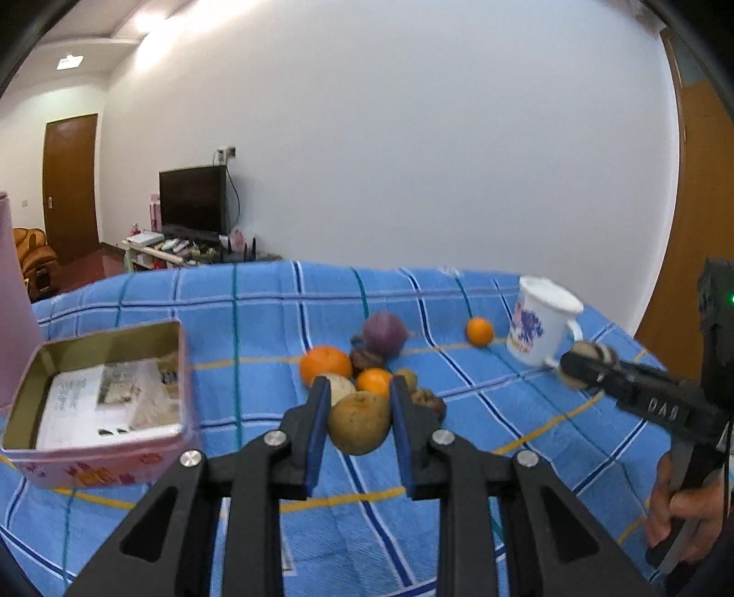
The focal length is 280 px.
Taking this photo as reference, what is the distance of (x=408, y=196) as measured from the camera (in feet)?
3.945

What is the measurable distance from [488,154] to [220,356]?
124.1 cm

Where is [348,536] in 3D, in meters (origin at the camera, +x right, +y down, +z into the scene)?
(-0.007, 0.140, 0.137)

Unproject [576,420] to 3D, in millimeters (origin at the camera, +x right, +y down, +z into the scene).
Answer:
(247, 120, 232)

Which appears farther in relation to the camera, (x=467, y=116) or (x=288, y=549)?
(x=467, y=116)

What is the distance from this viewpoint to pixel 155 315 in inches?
10.57

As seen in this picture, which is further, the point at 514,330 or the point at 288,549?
the point at 514,330

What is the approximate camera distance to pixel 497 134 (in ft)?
3.026

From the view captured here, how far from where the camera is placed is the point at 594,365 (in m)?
0.144

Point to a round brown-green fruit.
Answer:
[359,423]

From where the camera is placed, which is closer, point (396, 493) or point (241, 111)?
point (396, 493)

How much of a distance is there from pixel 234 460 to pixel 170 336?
0.780ft

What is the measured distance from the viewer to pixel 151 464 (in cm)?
13.0

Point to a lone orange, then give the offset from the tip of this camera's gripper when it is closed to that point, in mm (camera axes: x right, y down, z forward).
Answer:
(480, 332), offset (160, -11, 219)

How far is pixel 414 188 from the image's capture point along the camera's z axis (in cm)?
117.6

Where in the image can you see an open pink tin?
(92, 400)

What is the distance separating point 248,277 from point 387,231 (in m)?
1.081

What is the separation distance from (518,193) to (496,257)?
1.051ft

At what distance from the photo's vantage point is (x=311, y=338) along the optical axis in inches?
12.57

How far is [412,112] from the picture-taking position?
1017mm

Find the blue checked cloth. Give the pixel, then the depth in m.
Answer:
(257, 322), 0.307 m
